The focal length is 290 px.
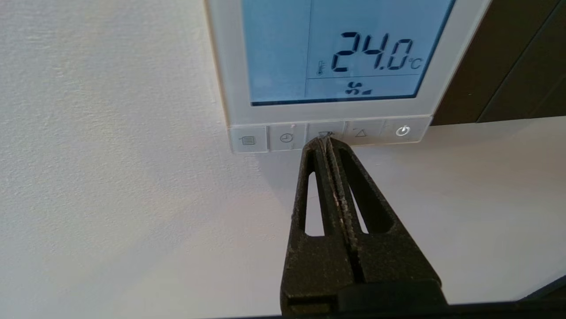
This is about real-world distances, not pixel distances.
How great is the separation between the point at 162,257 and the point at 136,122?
125 mm

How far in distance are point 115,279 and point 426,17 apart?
10.39 inches

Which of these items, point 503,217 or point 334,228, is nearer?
point 334,228

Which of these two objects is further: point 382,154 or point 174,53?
point 382,154

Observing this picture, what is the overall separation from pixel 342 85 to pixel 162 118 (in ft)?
0.255

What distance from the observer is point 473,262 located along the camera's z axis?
11.22 inches

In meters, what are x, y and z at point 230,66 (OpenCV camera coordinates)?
(-0.018, -0.031, 0.090)

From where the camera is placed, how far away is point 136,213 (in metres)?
0.169

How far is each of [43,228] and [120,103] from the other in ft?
0.367

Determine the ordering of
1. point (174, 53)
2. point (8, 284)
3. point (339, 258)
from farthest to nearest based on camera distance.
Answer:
point (8, 284), point (174, 53), point (339, 258)

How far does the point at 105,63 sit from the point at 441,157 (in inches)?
6.70

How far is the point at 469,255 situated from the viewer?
0.887 ft

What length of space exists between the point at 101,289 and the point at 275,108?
9.22 inches

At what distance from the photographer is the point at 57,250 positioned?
18.5 cm

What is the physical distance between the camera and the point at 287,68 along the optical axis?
0.092m

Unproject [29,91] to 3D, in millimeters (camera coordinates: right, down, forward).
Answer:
(-98, -28, 107)

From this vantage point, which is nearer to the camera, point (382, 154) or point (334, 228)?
point (334, 228)

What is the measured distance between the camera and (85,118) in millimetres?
119

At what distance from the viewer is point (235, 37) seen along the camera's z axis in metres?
0.084

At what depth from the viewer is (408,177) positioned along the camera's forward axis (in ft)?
0.566

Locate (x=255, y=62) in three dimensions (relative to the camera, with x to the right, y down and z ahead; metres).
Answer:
(-0.009, -0.032, 0.090)

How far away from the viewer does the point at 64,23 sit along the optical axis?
92mm

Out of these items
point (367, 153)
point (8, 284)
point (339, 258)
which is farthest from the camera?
point (8, 284)
